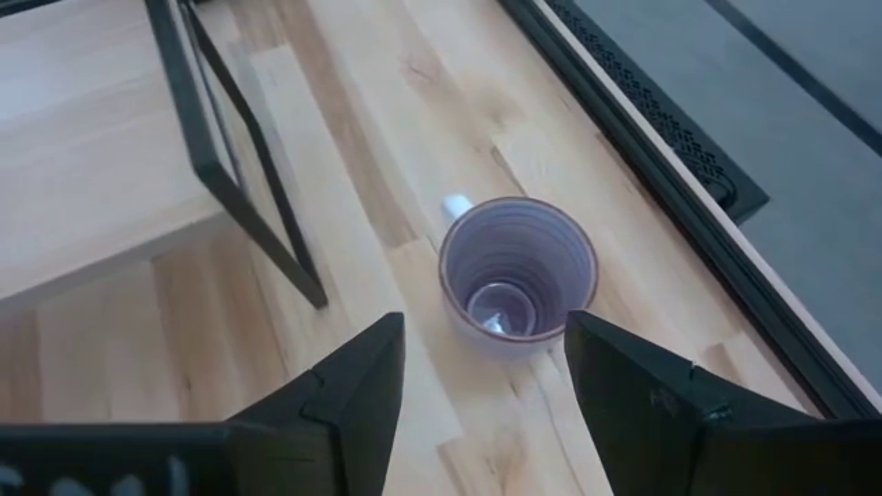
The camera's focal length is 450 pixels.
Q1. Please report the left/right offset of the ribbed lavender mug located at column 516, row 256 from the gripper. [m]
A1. 0.039 right

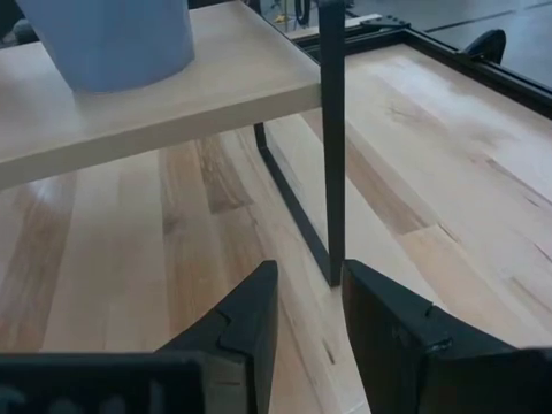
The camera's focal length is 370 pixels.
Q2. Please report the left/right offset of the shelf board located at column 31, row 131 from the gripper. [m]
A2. 0.118 left

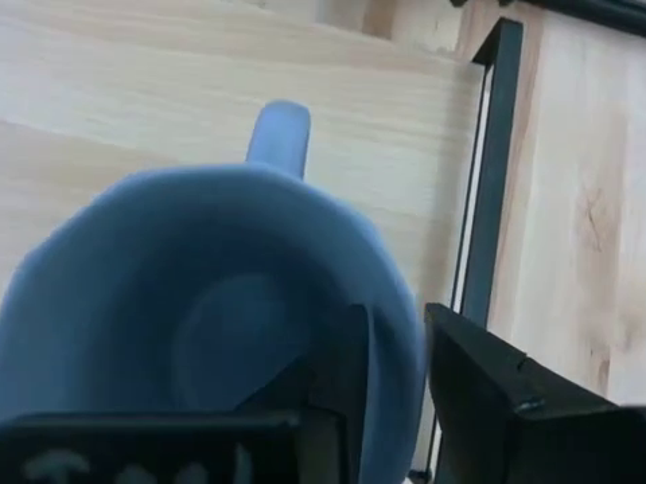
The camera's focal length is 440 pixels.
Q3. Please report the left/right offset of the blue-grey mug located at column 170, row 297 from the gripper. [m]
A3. 0.066 left

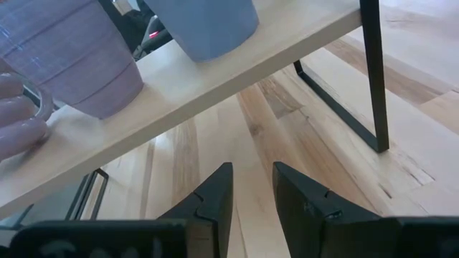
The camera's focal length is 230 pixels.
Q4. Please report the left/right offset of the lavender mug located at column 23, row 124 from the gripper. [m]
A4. 0.223 left

